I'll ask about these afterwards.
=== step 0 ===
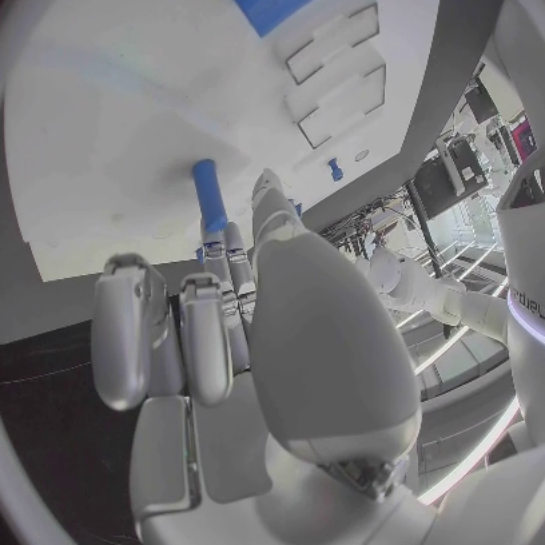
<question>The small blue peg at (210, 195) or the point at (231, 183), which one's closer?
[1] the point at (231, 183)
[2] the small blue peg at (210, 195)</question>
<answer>2</answer>
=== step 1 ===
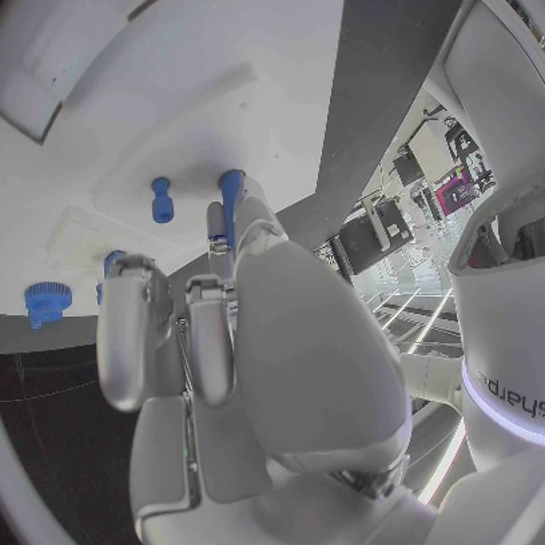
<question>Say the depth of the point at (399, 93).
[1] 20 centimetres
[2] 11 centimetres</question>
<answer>2</answer>
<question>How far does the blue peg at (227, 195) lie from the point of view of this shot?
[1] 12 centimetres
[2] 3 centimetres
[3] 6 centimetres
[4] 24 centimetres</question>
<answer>1</answer>
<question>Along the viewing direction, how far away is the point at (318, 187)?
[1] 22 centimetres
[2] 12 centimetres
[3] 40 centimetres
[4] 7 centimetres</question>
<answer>1</answer>
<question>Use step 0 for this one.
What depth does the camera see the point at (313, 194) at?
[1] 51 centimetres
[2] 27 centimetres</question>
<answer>2</answer>
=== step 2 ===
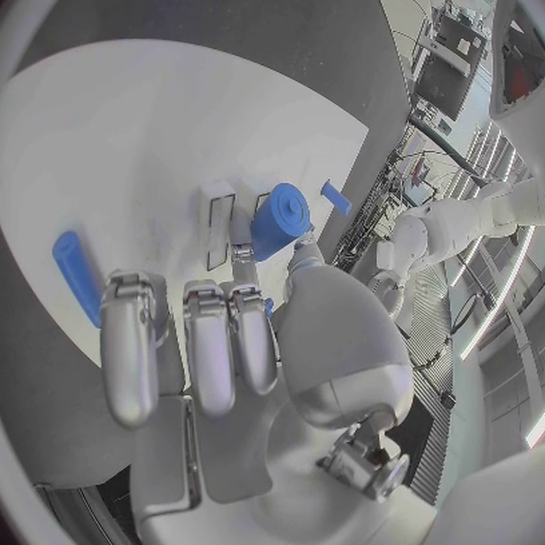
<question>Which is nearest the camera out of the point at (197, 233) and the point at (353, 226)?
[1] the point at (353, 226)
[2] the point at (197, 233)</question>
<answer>2</answer>
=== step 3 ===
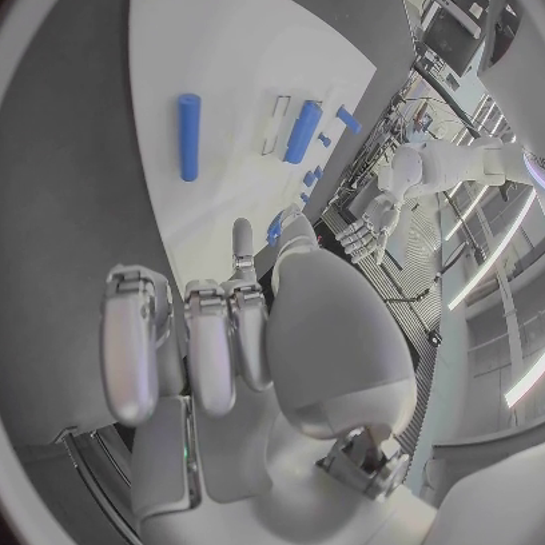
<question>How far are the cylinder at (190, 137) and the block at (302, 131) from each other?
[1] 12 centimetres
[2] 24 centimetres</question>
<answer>1</answer>
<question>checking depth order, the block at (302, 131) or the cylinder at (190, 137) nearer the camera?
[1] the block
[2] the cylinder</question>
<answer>2</answer>
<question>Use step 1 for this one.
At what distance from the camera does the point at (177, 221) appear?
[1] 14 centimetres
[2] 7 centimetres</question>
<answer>1</answer>
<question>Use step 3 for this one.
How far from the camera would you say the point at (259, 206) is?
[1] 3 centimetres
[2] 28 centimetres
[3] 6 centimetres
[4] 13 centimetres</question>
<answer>2</answer>
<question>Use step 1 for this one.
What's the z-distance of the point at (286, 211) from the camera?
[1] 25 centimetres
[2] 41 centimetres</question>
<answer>1</answer>
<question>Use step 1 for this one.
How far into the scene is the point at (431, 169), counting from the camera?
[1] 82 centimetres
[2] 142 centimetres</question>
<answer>2</answer>
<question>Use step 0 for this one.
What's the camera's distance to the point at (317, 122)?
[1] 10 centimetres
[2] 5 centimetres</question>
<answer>1</answer>
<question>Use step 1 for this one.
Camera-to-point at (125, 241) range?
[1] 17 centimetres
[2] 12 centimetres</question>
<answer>2</answer>
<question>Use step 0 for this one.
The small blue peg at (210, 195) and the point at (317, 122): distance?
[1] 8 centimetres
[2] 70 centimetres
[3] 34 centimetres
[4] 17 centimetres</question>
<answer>1</answer>
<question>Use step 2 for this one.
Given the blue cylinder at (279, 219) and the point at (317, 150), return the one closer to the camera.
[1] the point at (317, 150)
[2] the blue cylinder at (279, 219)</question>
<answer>2</answer>
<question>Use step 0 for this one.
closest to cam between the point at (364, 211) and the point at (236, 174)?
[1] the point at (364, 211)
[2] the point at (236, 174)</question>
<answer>2</answer>
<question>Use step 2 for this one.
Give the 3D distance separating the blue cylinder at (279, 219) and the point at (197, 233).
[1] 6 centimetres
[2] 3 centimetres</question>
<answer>1</answer>
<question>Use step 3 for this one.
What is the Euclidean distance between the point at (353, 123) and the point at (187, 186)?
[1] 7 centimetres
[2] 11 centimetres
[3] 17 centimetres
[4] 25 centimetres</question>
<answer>4</answer>
